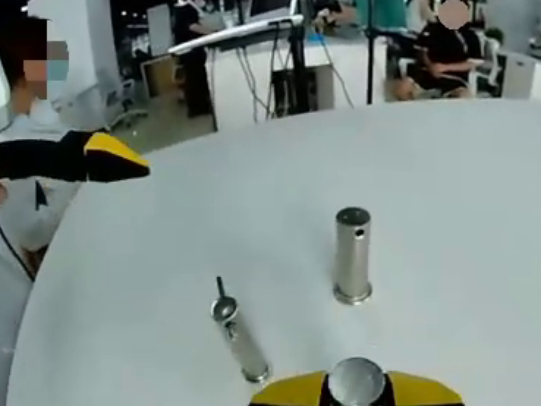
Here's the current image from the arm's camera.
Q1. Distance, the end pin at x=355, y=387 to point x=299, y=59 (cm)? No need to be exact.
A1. approx 80 centimeters

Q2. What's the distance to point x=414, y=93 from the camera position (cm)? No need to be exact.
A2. Around 194 centimeters.

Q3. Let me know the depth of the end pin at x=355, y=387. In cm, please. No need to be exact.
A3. Looks like 9 centimeters.

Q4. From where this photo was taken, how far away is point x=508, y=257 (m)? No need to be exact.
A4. It's about 0.19 meters away.

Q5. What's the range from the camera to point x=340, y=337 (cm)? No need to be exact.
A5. Point x=340, y=337 sits about 17 centimeters away.

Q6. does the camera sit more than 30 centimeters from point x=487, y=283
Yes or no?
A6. no

